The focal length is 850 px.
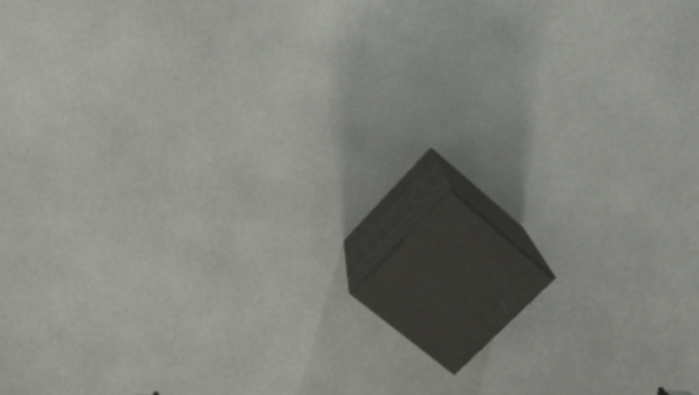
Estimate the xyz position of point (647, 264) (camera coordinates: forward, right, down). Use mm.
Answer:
(239, 84, 19)

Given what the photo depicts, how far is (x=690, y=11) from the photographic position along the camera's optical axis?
0.710 feet

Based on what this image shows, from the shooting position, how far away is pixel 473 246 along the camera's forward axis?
0.645ft

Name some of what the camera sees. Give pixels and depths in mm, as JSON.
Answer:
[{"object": "block", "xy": [443, 263], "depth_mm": 198}]

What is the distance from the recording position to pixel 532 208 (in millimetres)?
232

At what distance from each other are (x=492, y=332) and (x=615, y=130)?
0.065m

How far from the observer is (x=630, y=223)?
23.5cm

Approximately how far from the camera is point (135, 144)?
0.724 feet

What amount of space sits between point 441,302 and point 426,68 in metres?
0.060

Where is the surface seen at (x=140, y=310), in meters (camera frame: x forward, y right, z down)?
(0.237, -0.059, 0.032)

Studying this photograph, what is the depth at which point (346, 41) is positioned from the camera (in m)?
0.215

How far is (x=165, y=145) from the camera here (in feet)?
0.726

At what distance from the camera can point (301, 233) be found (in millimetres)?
231
